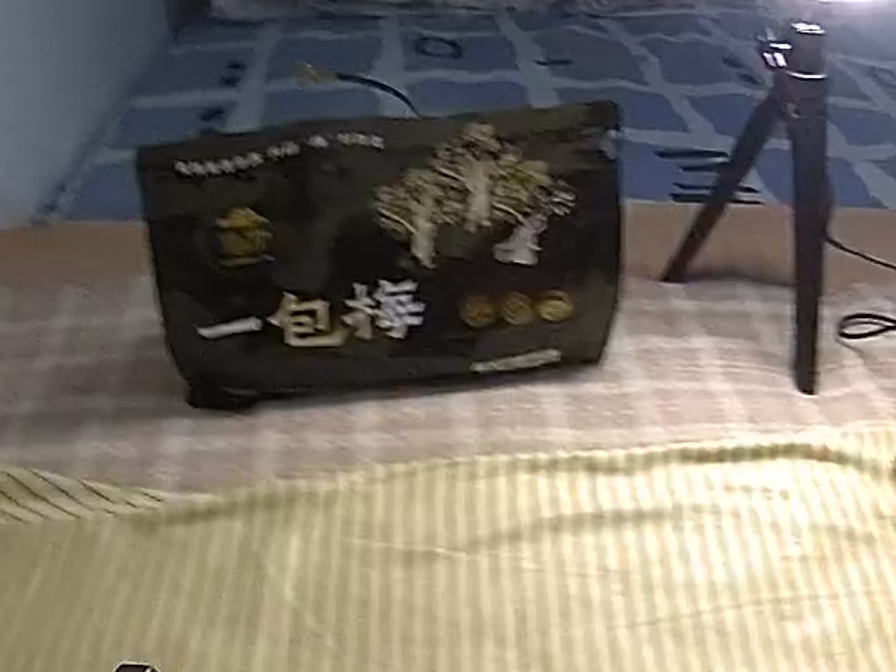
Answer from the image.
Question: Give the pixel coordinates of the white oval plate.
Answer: not in view

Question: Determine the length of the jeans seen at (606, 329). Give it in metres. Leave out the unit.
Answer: not in frame

